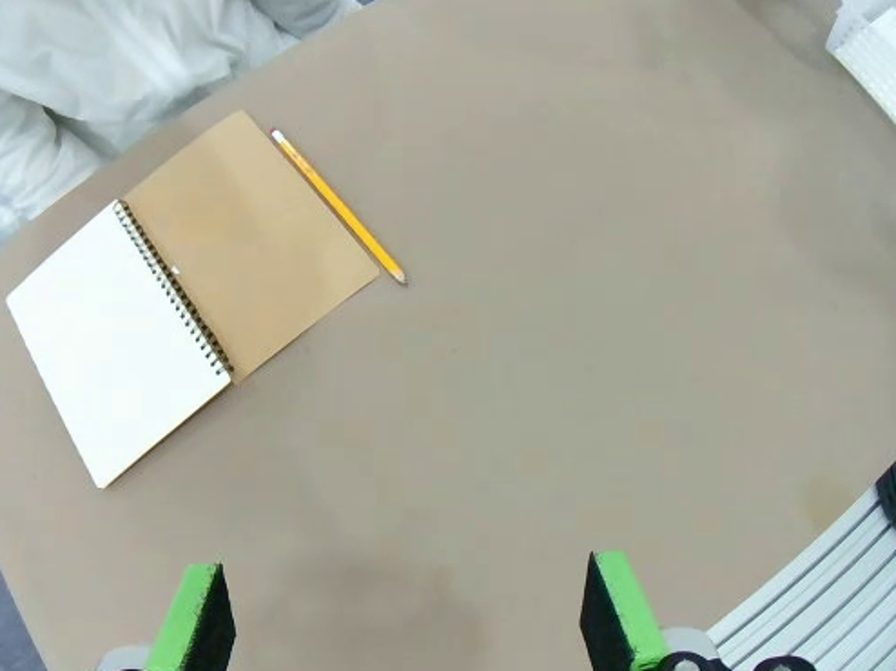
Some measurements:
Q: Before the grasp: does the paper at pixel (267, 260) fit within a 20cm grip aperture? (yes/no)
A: Yes
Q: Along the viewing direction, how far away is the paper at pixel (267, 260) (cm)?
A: Roughly 51.0cm
